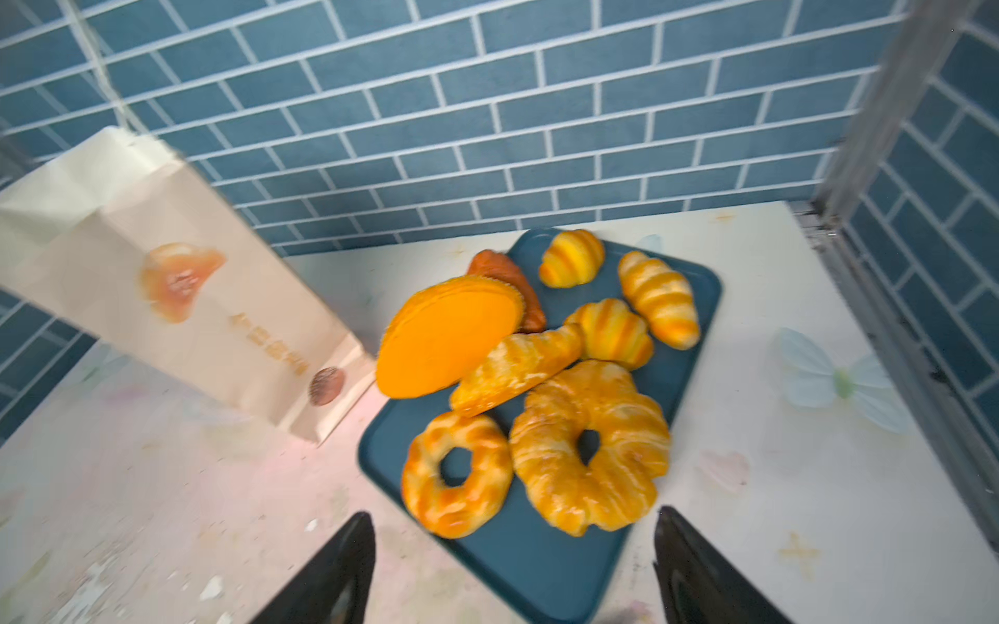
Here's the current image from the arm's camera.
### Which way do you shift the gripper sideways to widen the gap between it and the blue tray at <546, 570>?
Left.

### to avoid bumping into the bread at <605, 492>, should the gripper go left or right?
Left.

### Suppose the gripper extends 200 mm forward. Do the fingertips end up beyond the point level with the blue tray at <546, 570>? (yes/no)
Yes.

